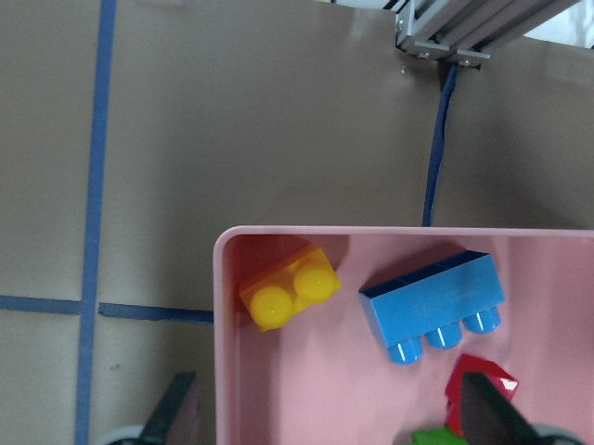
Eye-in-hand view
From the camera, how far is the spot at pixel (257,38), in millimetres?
I'd estimate 310 mm.
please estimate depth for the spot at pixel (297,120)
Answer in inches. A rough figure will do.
13 in from the camera.
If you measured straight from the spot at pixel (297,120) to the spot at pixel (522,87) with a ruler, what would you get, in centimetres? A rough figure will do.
~18 cm
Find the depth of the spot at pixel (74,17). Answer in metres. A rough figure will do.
I'd say 0.29 m.
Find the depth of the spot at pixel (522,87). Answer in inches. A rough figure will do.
13 in from the camera.
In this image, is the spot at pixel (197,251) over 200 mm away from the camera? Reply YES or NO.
YES
